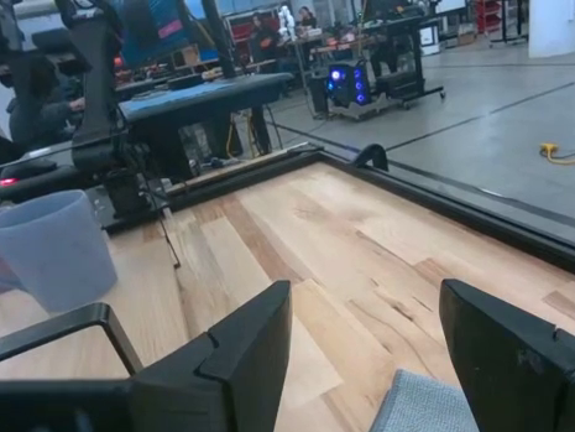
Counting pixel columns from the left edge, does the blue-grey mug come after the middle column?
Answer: No
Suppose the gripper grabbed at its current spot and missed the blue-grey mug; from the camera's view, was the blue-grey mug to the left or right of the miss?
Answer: Left
